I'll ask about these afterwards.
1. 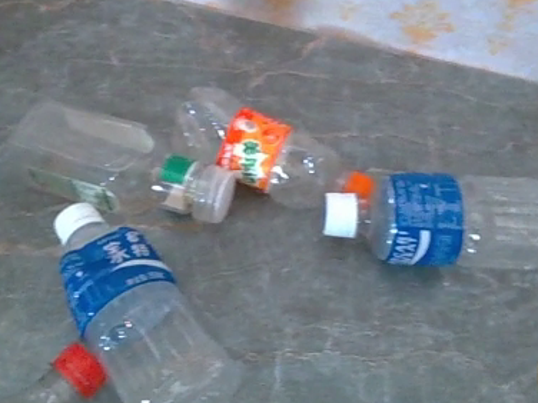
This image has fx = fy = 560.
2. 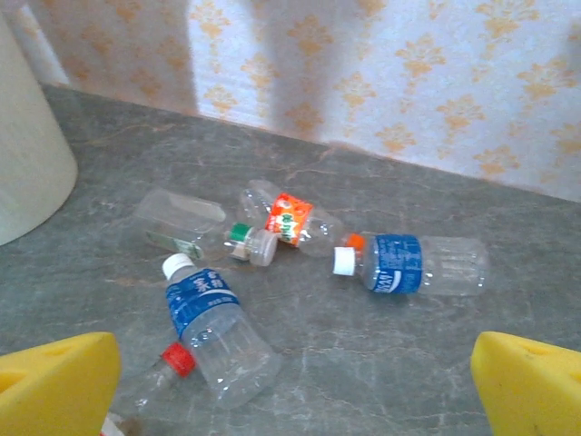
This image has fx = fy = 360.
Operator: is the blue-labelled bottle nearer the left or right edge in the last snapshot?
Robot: Right.
